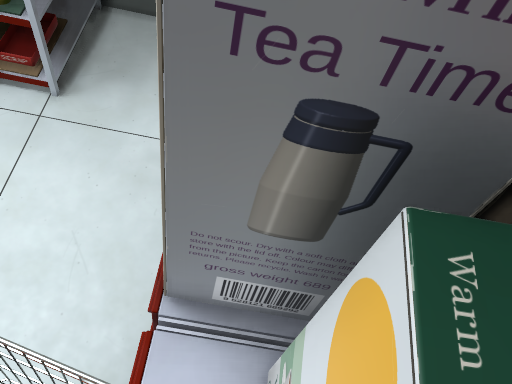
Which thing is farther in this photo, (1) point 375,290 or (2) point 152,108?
(2) point 152,108

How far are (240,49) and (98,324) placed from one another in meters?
1.554

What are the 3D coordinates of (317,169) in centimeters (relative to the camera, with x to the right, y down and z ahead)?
(2.3, -0.9, 18.1)

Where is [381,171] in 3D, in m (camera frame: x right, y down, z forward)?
(0.047, -0.008, 0.177)

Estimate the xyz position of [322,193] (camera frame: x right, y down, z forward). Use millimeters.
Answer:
(27, 1, 194)

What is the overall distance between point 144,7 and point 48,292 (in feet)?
4.729

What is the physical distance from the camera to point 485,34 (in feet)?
0.405

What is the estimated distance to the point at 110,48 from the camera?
2.184 meters

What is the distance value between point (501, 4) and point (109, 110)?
6.622 ft

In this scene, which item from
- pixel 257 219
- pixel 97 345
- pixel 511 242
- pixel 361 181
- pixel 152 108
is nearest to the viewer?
pixel 511 242

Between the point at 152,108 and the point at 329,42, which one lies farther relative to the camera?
the point at 152,108

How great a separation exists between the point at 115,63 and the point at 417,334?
2224mm

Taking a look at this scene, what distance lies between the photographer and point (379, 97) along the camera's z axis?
14.6 centimetres

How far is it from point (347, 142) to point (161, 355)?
0.665ft

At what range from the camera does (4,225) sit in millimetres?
1659

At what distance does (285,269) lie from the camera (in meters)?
0.261

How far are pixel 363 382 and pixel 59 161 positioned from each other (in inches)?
73.80

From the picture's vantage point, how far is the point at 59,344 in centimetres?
148.2

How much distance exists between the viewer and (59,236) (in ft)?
5.475

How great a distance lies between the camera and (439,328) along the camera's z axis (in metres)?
0.111

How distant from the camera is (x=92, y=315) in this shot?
154.4cm

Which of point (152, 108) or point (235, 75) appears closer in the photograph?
point (235, 75)

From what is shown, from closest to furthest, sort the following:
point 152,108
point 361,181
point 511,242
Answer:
point 511,242
point 361,181
point 152,108
